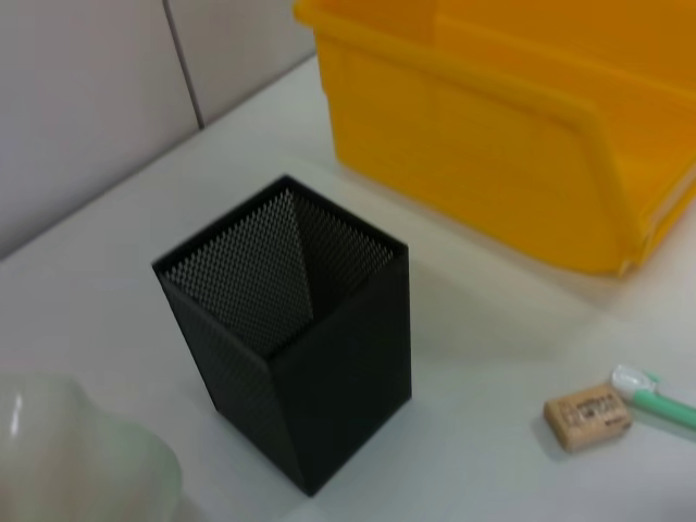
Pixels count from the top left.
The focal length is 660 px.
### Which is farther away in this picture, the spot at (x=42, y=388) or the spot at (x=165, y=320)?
the spot at (x=165, y=320)

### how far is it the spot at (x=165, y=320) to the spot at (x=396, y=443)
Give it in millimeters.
159 mm

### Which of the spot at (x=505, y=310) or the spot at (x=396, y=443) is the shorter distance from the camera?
the spot at (x=396, y=443)

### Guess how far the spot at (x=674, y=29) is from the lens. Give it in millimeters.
362 mm

